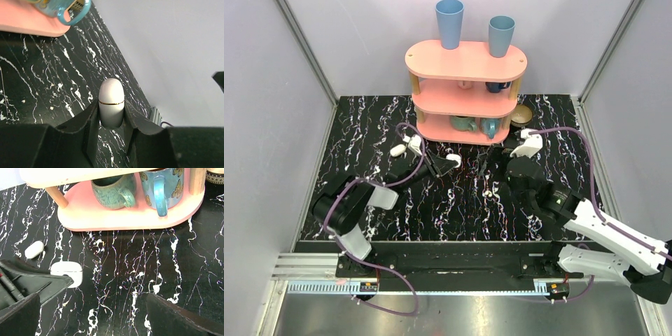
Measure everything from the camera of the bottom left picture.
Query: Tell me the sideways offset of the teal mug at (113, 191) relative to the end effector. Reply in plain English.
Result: To line the gripper up with the teal mug at (113, 191), it needs to move 1.9 in right.
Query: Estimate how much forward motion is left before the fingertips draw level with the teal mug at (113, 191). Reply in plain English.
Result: Only counting the approach direction, the teal mug at (113, 191) is forward of the fingertip plane by 13.0 in.
